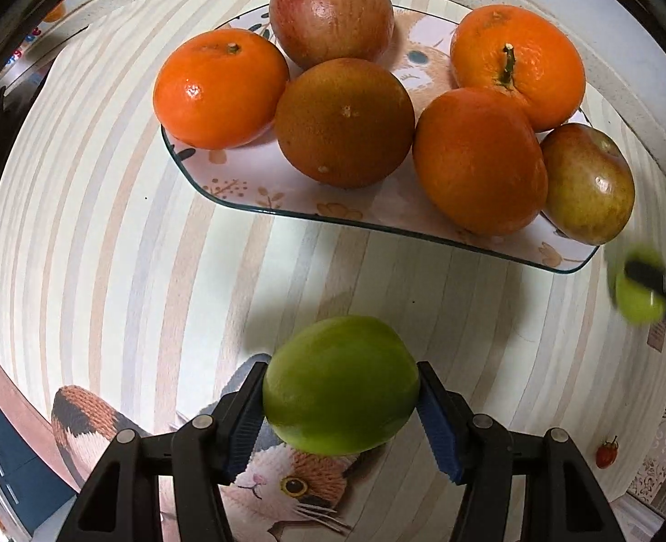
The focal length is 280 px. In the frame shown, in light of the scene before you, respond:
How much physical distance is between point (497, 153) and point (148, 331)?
18.3cm

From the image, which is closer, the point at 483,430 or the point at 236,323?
the point at 483,430

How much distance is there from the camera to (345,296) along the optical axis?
0.437ft

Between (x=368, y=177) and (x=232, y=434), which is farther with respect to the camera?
(x=368, y=177)

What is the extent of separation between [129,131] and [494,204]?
0.215 m

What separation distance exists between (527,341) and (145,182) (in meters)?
0.249

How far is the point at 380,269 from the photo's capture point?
0.134 m

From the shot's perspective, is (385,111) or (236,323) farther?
(236,323)

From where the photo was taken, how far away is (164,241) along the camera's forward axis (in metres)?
0.133

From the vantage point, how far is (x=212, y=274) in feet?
0.436

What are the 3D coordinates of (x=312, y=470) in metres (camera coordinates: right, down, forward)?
(-0.013, 0.112, 0.128)

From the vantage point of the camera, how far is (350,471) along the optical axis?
129mm

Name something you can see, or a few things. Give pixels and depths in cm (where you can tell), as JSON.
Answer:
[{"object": "green apple", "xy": [340, 385], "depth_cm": 8.3}, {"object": "cherry tomato", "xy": [606, 455]}, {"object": "plate", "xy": [265, 191], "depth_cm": 11.3}]

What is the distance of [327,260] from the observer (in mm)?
134

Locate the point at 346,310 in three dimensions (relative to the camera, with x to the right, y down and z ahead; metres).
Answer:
(0.006, 0.019, 0.133)

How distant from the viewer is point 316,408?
8.1 centimetres

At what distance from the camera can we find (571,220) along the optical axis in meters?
0.096

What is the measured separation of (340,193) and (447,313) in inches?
3.14
